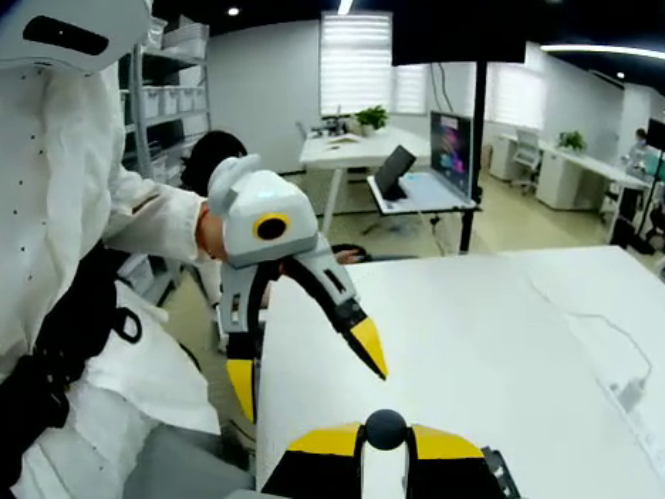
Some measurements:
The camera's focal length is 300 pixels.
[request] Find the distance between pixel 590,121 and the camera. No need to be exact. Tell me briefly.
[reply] Its depth is about 12 feet.
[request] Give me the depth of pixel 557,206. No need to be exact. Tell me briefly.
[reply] Close to 10 feet.
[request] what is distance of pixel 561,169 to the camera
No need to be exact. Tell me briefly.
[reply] 9 feet.
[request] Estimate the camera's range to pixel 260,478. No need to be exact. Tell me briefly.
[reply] Roughly 1 foot from the viewpoint.
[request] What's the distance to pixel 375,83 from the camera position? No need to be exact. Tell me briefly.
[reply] That's 13 feet.
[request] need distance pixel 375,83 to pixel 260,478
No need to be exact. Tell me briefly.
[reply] 16 feet or so.
